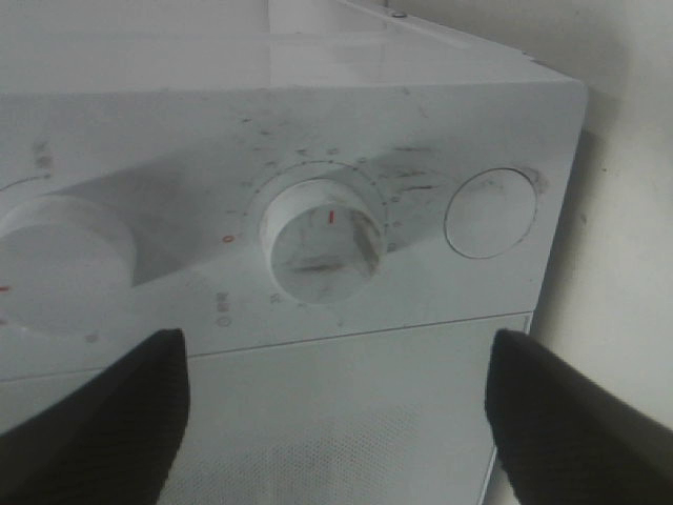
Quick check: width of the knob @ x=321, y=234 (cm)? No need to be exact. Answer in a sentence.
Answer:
From the image, the width of the knob @ x=321, y=234 is estimated at 3 centimeters.
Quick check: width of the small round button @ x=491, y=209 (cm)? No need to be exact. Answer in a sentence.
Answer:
From the image, the width of the small round button @ x=491, y=209 is estimated at 3 centimeters.
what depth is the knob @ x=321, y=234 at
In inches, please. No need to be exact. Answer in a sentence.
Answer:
The distance between the lens and the knob @ x=321, y=234 is 6 inches.
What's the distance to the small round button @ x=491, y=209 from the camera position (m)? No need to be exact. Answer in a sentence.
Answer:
From the viewpoint of this photo, the small round button @ x=491, y=209 is 0.18 meters away.
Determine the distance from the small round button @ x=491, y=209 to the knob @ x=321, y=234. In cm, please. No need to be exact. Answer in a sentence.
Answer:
The direct distance between the small round button @ x=491, y=209 and the knob @ x=321, y=234 works out to 7 centimeters.
